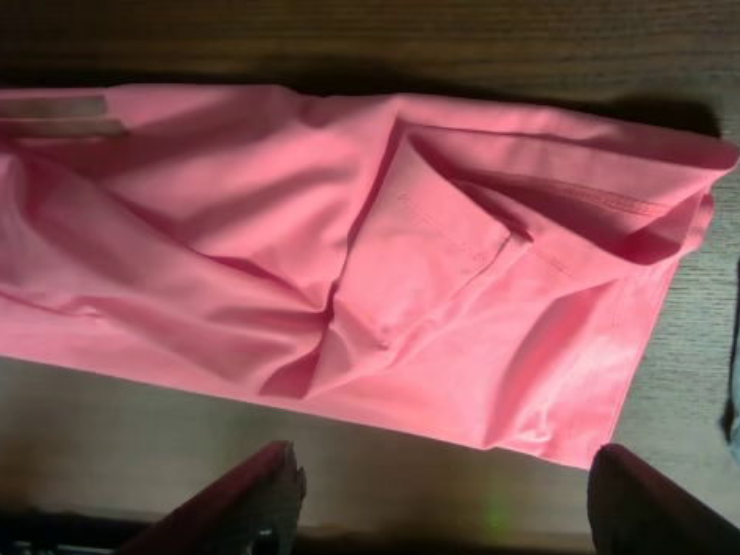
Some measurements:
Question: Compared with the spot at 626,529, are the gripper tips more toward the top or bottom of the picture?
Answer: Top.

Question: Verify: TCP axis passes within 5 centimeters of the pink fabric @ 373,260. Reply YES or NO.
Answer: YES.

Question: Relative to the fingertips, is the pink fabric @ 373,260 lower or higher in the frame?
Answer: Higher.

